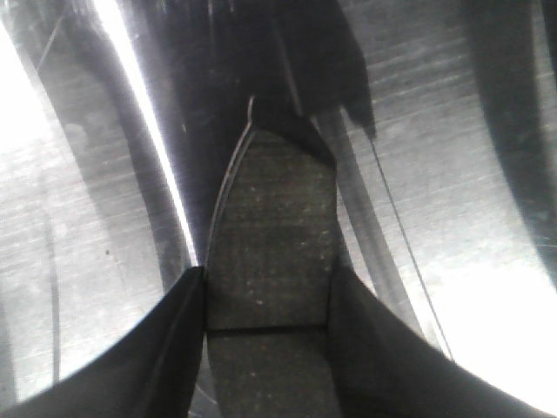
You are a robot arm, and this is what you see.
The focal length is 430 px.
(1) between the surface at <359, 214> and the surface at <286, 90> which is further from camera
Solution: the surface at <359, 214>
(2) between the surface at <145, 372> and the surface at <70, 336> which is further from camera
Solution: the surface at <70, 336>
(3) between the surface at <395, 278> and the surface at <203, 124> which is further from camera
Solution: the surface at <395, 278>
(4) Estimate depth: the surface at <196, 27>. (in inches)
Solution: 5.3 inches
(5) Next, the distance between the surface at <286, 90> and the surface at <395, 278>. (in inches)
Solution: 3.0 inches
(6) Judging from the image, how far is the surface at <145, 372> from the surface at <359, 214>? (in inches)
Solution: 3.7 inches
